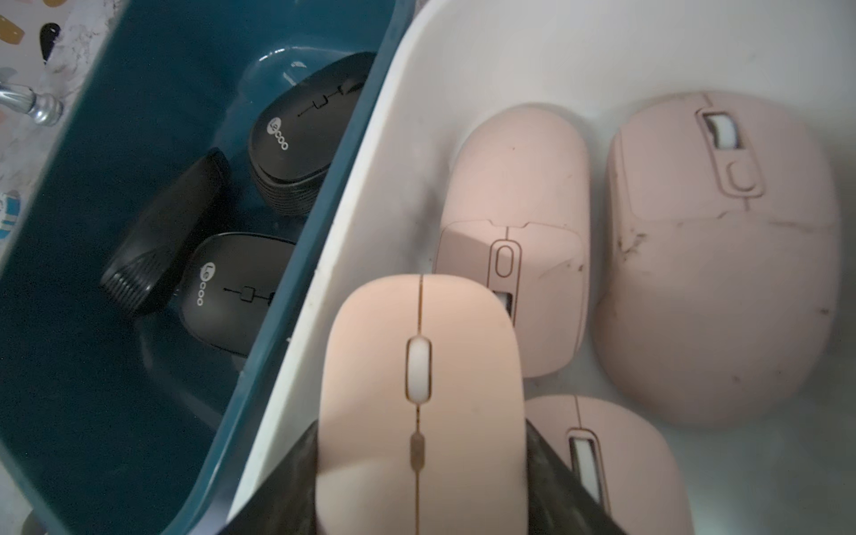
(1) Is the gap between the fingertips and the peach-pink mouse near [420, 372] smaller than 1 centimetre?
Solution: no
